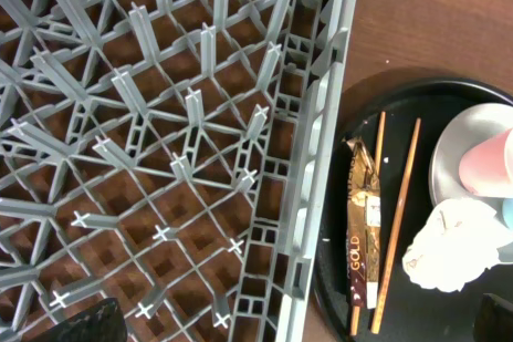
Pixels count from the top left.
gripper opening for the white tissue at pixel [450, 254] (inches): 3.0
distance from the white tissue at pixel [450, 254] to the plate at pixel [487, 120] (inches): 6.9
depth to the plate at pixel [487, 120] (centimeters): 41.9
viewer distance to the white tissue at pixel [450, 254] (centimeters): 35.2
